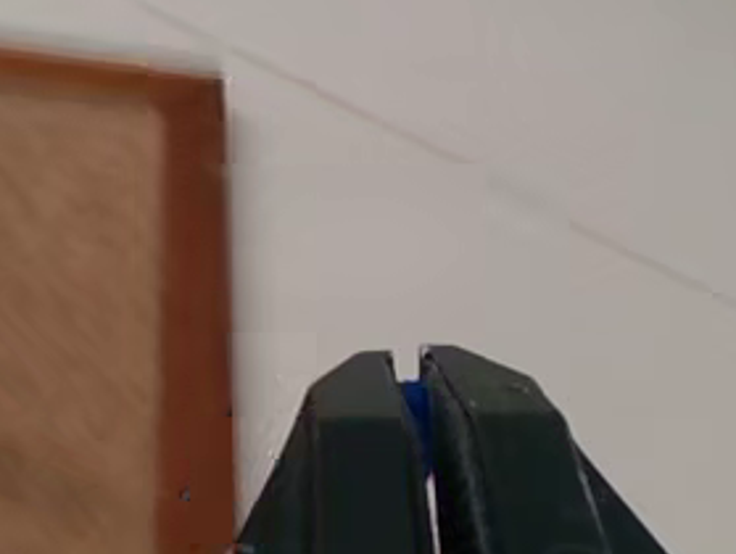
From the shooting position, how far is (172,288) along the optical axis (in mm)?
268

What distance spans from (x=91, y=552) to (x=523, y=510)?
0.551ft

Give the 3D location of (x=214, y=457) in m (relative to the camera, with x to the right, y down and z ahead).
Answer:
(-0.036, 0.042, 0.239)

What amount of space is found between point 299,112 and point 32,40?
9.1cm

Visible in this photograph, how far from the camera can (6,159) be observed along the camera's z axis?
28.3cm

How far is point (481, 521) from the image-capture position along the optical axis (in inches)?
2.77

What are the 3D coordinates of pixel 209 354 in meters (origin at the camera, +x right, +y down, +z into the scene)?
(-0.040, 0.019, 0.256)

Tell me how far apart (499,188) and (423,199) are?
0.101 ft

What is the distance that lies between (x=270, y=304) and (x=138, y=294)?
0.041 metres

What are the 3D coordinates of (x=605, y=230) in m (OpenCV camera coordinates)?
(0.080, -0.016, 0.357)

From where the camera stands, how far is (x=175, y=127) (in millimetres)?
309

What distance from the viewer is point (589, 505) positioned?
0.072 m

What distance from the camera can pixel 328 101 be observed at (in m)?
0.357

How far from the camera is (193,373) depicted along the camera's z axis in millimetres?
252

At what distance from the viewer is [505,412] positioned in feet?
0.262

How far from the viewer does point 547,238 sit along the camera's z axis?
34.5cm
